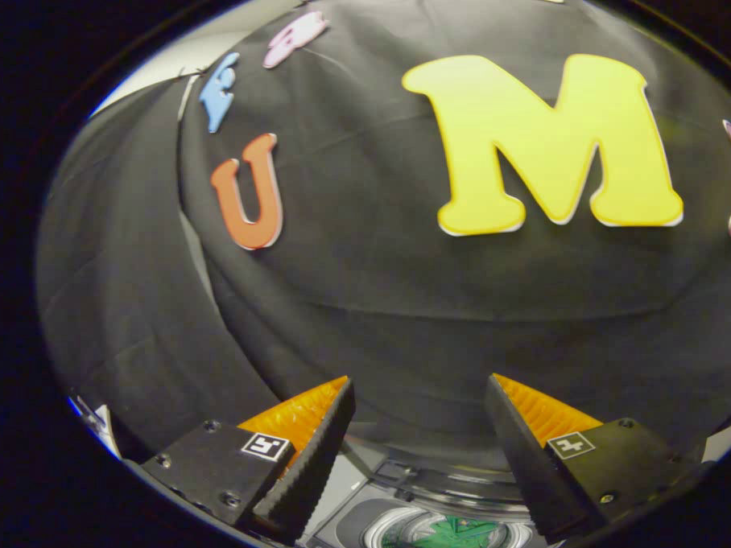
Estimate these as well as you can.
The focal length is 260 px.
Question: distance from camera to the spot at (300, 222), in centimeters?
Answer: About 52 cm.

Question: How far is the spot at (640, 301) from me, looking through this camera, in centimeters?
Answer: About 22 cm.

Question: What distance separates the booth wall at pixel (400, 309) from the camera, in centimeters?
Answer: About 48 cm.

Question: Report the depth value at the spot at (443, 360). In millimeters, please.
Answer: About 487 mm.

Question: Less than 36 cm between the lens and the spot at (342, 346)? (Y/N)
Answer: N.

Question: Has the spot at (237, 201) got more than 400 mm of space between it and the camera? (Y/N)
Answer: Y.

